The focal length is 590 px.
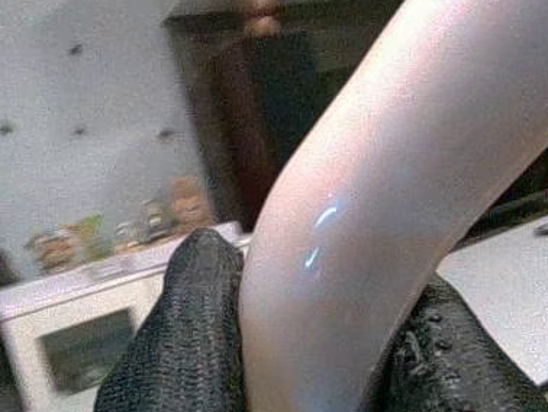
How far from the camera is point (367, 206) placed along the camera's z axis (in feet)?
0.216

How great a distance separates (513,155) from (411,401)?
29 millimetres

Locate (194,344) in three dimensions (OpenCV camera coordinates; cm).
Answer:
(-0.9, 1.5, 6.4)

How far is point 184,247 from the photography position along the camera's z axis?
0.286 ft

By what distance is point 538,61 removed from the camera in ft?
0.211

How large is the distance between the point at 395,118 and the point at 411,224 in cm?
1.2

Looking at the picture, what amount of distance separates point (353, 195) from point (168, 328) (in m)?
0.025

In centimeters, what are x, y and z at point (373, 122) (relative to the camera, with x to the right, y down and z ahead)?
(1.1, -0.9, 6.7)

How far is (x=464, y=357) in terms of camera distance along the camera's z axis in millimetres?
67

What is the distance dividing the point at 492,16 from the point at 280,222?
32 millimetres

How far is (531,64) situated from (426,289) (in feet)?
0.098

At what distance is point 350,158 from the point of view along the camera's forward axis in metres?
0.067

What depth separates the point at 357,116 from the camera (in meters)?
0.068

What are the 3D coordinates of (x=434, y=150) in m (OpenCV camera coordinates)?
(0.017, -0.006, 0.065)

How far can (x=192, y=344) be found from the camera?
6.4 cm

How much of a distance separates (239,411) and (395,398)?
0.019 meters

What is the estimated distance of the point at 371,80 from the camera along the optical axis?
0.069m

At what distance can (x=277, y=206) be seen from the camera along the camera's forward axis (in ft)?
0.239
